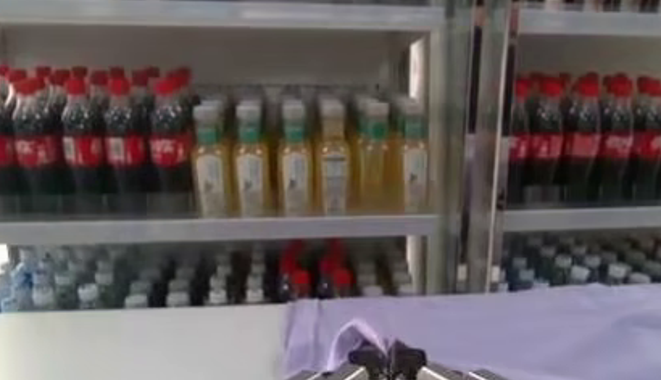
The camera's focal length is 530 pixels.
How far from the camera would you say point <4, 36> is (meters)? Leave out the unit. 1.205
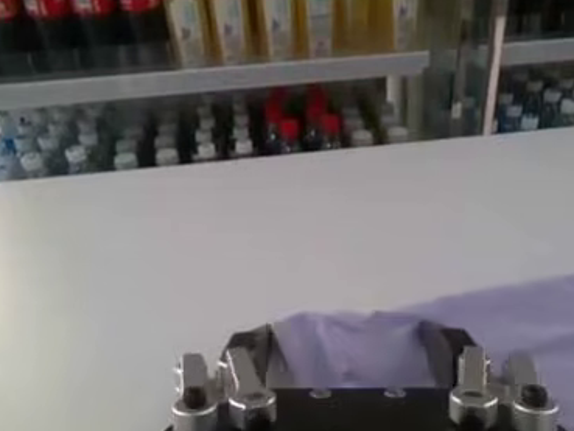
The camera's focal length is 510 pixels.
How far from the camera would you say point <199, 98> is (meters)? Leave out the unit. 1.140
